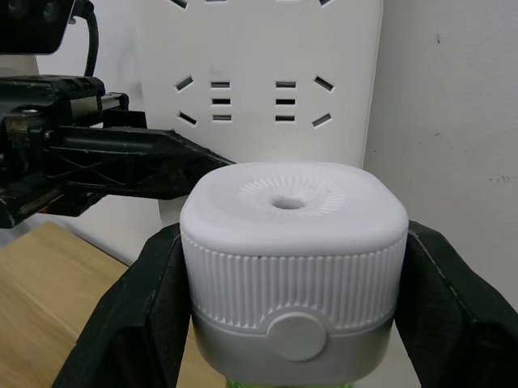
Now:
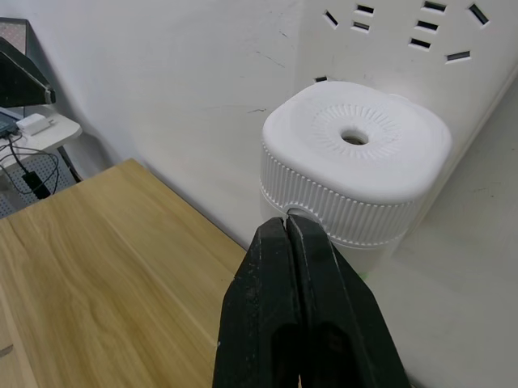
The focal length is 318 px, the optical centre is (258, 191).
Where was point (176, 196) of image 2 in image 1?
[102, 254]
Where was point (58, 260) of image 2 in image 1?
out of view
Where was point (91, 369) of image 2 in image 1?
out of view
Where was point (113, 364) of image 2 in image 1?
out of view
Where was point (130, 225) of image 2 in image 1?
[53, 294]
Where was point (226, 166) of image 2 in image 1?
[149, 217]
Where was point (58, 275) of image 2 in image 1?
out of view
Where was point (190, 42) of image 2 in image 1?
hidden
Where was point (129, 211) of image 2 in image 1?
[51, 278]
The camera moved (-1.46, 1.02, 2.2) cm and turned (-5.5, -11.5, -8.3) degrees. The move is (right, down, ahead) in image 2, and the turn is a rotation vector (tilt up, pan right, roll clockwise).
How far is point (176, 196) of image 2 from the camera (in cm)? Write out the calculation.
Match in image 1: (102, 254)
Lens distortion: small
Without the rotation = (102, 254) rotated by (5.5, 11.5, 8.3) degrees = (171, 203)
Shift in y = 203 - 196 = 7 px, too small to triangulate
Estimated depth: about 47.0 cm
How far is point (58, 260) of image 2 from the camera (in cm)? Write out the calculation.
Match in image 1: out of view, so can't triangulate
Estimated depth: about 38.8 cm
